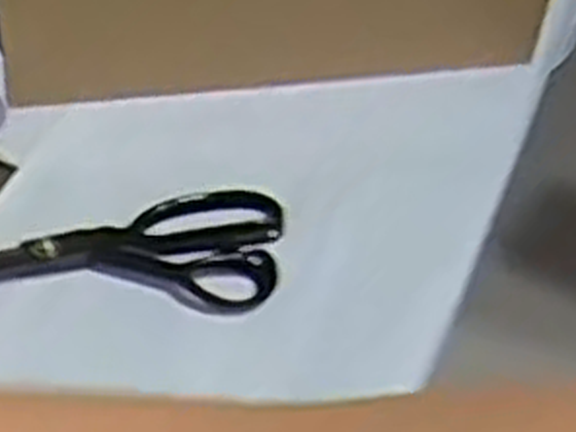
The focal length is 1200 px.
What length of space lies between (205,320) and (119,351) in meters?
0.05

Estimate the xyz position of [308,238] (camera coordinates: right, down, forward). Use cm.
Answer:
(1.1, 1.4, 75.0)

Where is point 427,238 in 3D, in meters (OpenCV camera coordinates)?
(0.080, 0.013, 0.728)

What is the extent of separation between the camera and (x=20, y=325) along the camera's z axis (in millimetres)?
653

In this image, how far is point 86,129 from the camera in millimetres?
762

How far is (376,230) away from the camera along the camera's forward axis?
0.74 meters

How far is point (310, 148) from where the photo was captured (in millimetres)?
731

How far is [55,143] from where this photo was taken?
76.7 centimetres

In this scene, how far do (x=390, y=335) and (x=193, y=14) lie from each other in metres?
0.38

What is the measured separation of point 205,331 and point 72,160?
0.575 ft

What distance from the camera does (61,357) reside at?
66.1 centimetres

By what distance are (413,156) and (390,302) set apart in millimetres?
94

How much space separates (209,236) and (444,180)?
14.0 centimetres

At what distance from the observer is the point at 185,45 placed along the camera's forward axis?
1.04 meters

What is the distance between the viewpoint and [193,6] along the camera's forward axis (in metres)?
1.00

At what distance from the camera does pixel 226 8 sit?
3.203 feet

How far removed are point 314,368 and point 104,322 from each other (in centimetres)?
15.0

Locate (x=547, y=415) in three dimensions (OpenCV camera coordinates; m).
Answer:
(0.049, 0.039, 0.242)
